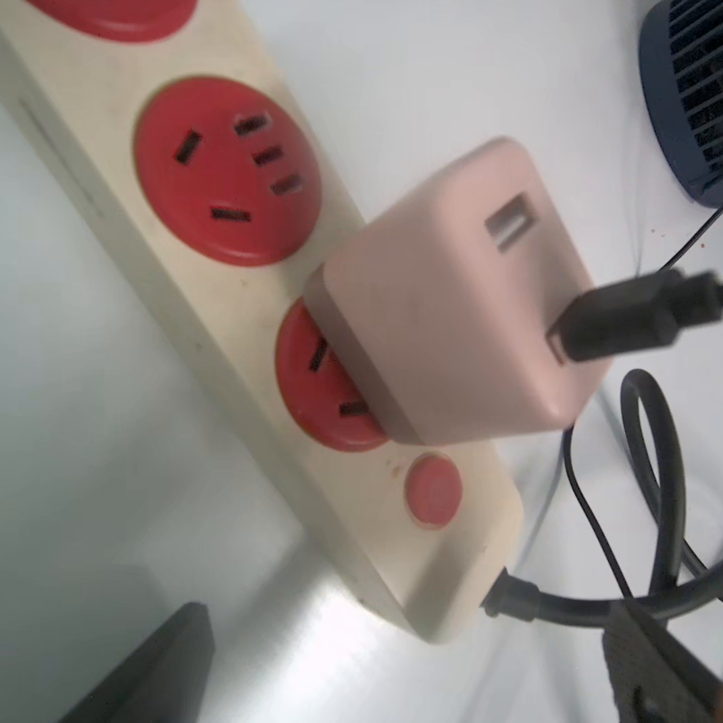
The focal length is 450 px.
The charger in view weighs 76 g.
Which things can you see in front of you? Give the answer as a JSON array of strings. ["power strip", "charger", "black cables", "dark blue slatted object", "white surface"]
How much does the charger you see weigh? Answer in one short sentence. The charger weighs 76 g.
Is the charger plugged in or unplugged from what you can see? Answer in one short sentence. The charger is plugged into the power strip.
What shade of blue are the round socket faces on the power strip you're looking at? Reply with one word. Red
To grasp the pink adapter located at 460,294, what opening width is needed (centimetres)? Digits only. 4.8
